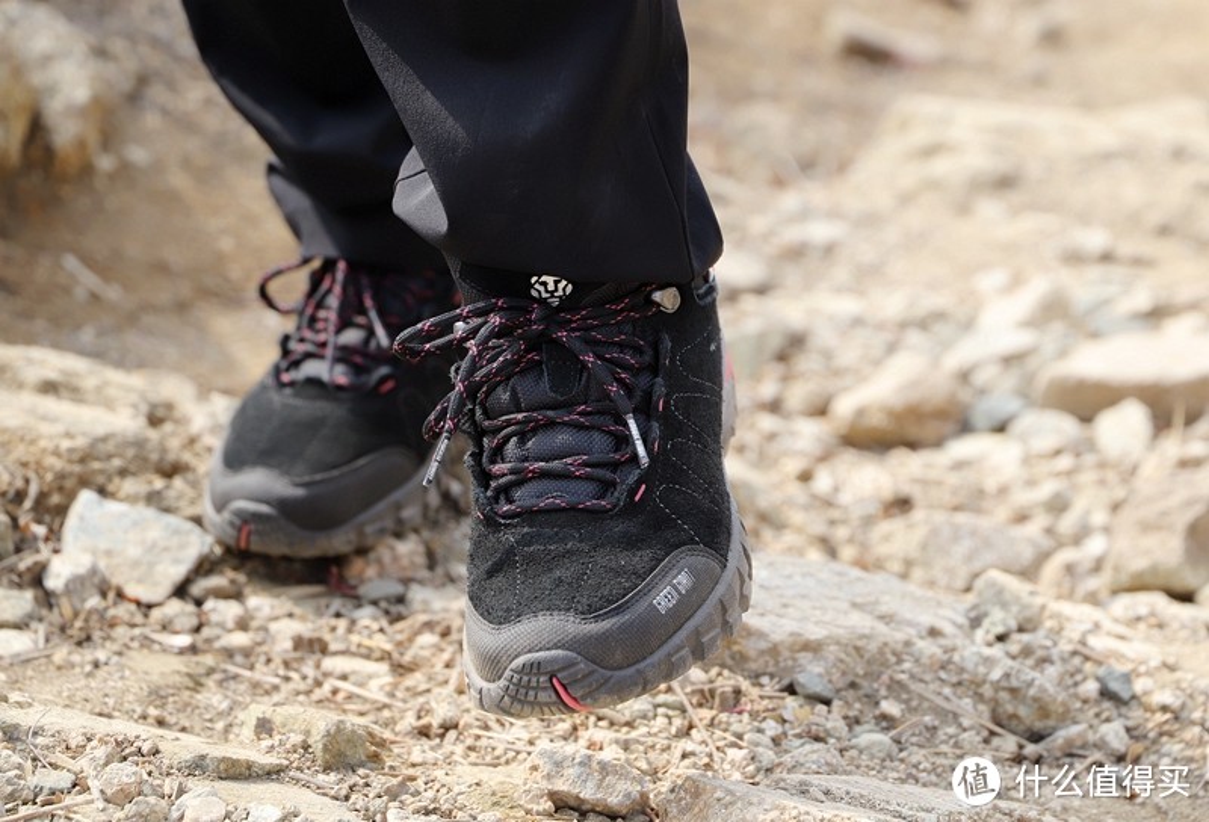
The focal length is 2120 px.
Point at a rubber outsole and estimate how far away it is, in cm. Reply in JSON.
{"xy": [620, 685], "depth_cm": 84.1}
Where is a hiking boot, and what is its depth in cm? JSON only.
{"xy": [591, 490], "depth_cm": 87.9}
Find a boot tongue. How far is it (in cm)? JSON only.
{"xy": [547, 387], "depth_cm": 88.4}
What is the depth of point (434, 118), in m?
0.829
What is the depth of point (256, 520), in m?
1.016
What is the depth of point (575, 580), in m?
0.858
